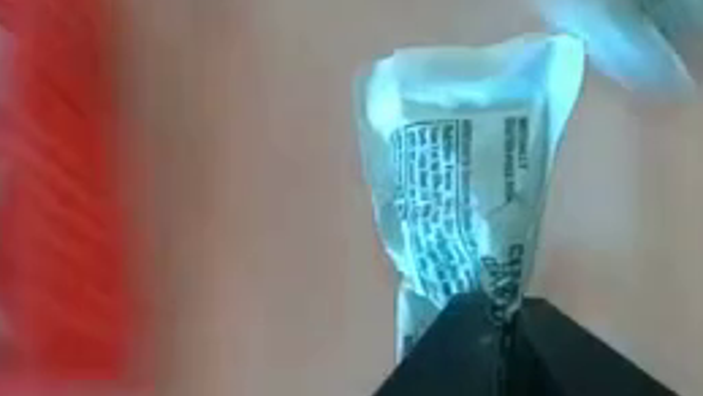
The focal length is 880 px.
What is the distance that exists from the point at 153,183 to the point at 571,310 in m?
0.106

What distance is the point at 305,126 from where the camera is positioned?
0.207 meters

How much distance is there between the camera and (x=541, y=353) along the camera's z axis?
8.7 centimetres

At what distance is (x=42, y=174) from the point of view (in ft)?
0.540

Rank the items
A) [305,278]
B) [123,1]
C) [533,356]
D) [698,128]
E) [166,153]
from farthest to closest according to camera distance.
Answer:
[123,1] > [166,153] > [305,278] > [698,128] > [533,356]

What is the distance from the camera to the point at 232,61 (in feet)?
0.727

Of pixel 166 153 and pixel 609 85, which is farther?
pixel 166 153

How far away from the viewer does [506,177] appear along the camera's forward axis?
10.9 centimetres

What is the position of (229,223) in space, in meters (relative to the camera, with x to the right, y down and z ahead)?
(-0.028, 0.006, 0.206)

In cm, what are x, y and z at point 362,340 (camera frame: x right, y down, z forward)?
(0.3, 3.0, 18.4)

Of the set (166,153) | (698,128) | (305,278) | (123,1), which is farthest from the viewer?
(123,1)

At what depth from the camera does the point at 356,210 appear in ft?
0.639

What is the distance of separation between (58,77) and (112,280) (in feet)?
0.141

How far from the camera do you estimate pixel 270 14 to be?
0.222 m

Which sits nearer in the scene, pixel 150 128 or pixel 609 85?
pixel 609 85

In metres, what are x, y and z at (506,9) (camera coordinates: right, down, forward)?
(0.035, -0.043, 0.197)

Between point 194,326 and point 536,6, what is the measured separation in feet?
0.344

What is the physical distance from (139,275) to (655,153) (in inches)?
4.57

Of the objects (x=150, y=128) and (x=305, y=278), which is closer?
(x=305, y=278)

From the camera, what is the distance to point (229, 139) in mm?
214

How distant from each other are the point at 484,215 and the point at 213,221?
0.111 meters

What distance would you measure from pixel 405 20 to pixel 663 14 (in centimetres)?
6.0

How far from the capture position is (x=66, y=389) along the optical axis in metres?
0.165
